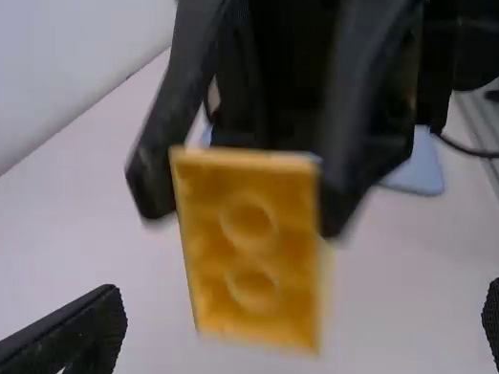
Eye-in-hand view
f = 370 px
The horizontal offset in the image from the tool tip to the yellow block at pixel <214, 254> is 0.7 inches left.
